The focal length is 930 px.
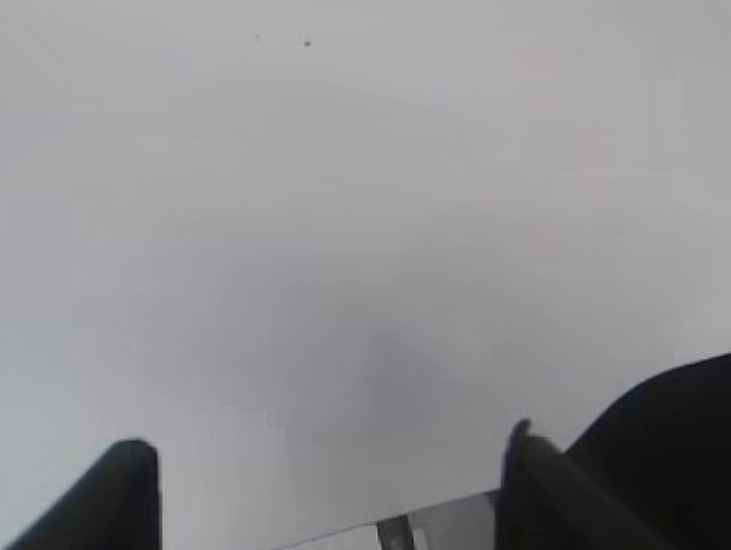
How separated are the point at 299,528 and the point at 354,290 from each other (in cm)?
8.2

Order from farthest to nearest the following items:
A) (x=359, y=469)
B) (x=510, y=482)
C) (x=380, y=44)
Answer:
(x=359, y=469), (x=380, y=44), (x=510, y=482)

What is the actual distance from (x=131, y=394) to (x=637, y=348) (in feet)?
0.537

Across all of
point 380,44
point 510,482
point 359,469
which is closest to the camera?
point 510,482

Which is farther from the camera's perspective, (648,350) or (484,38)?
(648,350)

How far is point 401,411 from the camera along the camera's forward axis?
0.997ft

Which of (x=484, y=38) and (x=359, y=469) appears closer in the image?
(x=484, y=38)

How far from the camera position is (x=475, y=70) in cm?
28.4

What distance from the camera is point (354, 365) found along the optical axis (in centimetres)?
30.0

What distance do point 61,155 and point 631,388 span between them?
19.5 cm

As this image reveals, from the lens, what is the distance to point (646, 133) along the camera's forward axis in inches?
11.53

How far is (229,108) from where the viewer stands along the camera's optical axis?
11.02 inches

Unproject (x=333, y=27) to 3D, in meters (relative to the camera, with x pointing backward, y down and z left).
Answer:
(-0.278, -0.074, 0.010)

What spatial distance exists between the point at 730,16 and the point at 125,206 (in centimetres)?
19.2

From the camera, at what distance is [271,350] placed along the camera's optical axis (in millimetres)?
296

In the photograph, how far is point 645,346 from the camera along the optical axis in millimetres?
307

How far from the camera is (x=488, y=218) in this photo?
29.4 cm

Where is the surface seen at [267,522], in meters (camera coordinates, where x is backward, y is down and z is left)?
(-0.307, 0.082, 0.032)

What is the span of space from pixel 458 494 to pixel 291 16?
16.2 cm

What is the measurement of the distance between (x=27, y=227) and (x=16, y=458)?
76 mm

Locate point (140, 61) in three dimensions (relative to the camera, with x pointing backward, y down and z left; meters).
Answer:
(-0.275, -0.064, 0.067)

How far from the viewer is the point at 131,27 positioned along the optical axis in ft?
0.894
